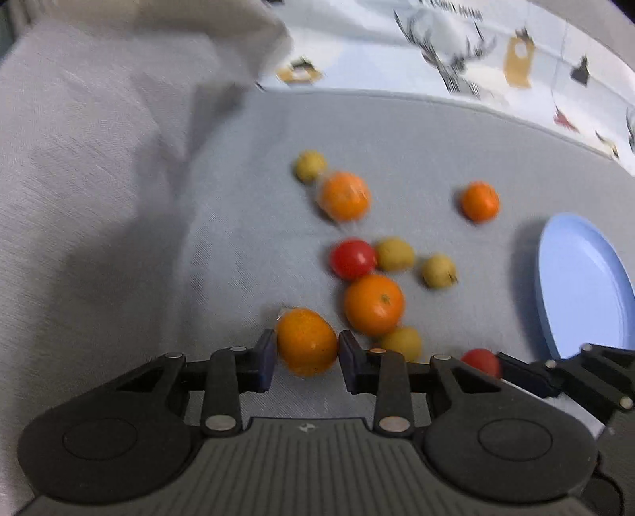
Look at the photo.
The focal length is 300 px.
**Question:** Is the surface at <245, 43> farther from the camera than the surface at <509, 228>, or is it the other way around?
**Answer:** the surface at <509, 228>

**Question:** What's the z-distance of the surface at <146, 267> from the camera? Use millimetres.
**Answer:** roughly 132 millimeters

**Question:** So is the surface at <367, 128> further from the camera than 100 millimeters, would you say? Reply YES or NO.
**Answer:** YES

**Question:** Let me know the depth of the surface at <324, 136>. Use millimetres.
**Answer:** roughly 286 millimeters

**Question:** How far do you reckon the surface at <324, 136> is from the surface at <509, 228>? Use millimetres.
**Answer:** roughly 214 millimeters

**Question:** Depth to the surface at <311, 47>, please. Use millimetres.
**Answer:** roughly 368 millimeters

